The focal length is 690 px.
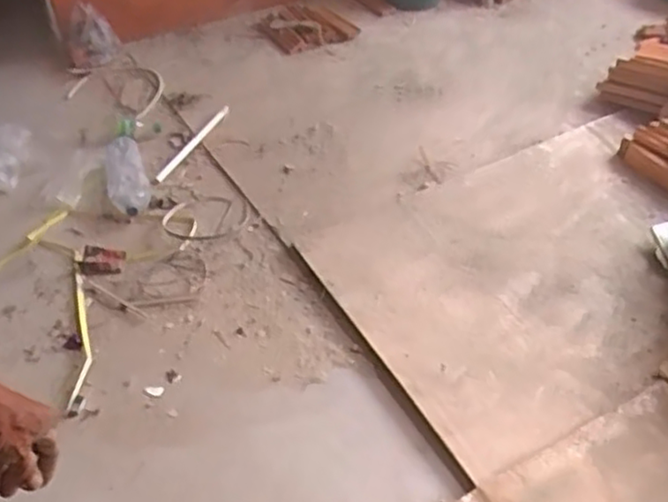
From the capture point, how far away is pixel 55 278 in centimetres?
157.1

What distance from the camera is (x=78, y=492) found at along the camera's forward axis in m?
1.22

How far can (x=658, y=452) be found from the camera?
127.2 centimetres

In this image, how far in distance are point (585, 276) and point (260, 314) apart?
2.433 feet

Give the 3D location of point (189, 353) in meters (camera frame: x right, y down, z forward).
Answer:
(-0.305, 0.215, 1.465)

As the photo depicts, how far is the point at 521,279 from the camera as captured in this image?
5.157 ft

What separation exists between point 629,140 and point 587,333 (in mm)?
603

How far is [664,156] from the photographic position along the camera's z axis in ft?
5.69

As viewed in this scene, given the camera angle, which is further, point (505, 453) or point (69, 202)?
point (69, 202)

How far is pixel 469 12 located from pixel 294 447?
158.2 centimetres

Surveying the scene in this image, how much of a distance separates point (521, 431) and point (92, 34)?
1.66 meters

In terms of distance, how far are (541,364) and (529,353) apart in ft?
0.10

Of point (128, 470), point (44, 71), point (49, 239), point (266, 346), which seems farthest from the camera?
point (44, 71)

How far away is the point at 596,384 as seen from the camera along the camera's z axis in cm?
136.5

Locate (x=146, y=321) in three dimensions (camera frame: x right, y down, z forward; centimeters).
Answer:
(-40.6, 15.2, 150.9)

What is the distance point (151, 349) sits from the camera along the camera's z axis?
1463 millimetres

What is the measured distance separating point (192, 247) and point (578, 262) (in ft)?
2.95

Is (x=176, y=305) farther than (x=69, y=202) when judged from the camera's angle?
No

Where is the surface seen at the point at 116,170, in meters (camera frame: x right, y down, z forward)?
(-0.548, -0.204, 1.759)

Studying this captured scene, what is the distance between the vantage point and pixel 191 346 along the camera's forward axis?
1.48 m

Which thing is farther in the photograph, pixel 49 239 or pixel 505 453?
pixel 49 239

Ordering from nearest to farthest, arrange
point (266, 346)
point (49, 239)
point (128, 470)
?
point (128, 470) < point (266, 346) < point (49, 239)

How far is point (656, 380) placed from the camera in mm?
1364
